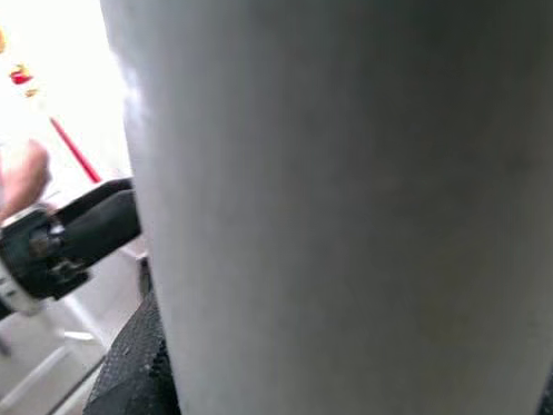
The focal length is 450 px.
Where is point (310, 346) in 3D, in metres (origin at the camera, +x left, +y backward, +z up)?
(-0.004, -0.059, -0.018)

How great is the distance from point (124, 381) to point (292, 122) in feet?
0.15

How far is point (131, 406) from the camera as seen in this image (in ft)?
0.21

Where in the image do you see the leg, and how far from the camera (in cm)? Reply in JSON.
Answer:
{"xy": [367, 176], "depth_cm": 5.1}

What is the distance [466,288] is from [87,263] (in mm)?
255

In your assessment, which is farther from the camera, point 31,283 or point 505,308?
point 31,283

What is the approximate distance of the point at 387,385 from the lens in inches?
2.39

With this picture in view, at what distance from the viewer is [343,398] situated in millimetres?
62

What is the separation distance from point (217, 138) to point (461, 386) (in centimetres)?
4.5

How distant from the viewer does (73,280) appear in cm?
27.9

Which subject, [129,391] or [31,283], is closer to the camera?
[129,391]

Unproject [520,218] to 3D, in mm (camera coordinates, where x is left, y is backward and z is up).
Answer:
(-29, -54, -1)

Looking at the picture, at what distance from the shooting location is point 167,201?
5.9 centimetres

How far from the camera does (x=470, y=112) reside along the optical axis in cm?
4.9

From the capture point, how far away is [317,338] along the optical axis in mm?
59

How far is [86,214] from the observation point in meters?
0.26

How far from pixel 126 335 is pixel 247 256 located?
31 millimetres
